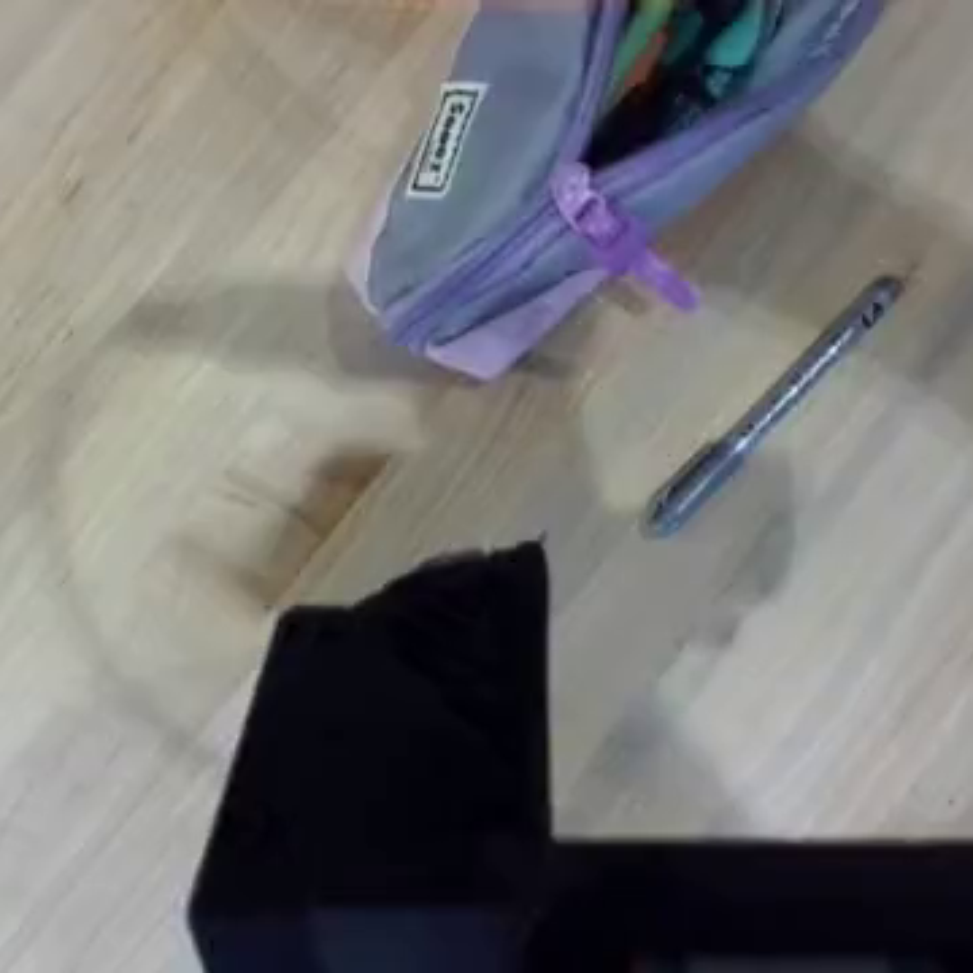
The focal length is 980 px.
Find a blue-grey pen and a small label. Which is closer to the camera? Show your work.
Blue-grey pen: at (717, 460), depth: about 39.2 cm
Small label: at (460, 93), depth: about 32.1 cm
Comparison: 32.1 < 39.2
Closer to the camera: small label
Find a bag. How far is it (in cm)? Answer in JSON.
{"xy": [514, 228], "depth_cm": 29.1}
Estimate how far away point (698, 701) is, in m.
0.41
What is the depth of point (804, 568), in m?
0.41
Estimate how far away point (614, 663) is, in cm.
39.9
